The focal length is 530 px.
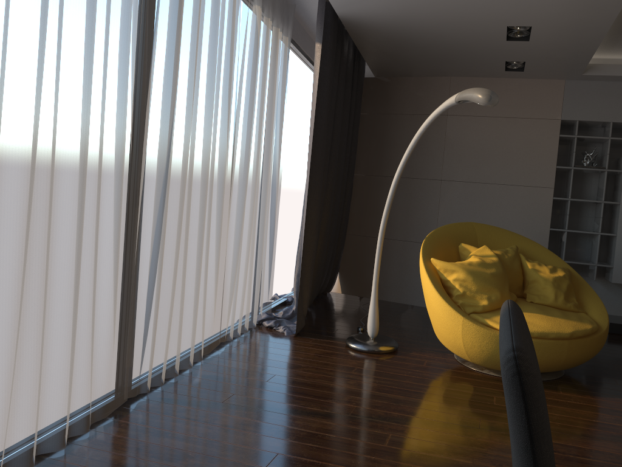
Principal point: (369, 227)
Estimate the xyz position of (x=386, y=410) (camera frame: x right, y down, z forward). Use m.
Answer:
(0.09, 0.98, 2.86)

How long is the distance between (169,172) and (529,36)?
3060 millimetres

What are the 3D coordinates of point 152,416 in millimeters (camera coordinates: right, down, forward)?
(-1035, 895, 2547)

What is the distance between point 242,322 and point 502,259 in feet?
6.73

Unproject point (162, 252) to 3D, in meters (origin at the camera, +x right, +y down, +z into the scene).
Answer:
(-1.08, 0.12, 2.79)

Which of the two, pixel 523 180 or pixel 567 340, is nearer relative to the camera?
pixel 567 340

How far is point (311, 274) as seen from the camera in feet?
14.5

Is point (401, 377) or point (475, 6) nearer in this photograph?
point (401, 377)

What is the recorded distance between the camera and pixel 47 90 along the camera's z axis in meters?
1.93

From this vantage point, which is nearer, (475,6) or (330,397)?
(330,397)

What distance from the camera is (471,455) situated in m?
2.42

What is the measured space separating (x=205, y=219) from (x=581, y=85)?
13.3 feet

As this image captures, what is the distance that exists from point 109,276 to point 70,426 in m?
0.64

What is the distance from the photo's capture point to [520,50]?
15.0 feet

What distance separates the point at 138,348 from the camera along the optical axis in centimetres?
266

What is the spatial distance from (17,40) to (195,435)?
1.71 metres

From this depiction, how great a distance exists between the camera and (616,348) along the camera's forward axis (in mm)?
4724

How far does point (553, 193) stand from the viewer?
5.49 meters

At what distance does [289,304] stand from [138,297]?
2.79 metres

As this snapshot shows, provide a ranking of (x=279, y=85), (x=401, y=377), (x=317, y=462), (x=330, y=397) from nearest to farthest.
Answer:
(x=317, y=462) < (x=330, y=397) < (x=401, y=377) < (x=279, y=85)

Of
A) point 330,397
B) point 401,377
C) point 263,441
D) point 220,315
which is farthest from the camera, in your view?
point 220,315

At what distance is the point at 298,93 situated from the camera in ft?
17.2

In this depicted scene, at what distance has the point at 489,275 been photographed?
3.72 m
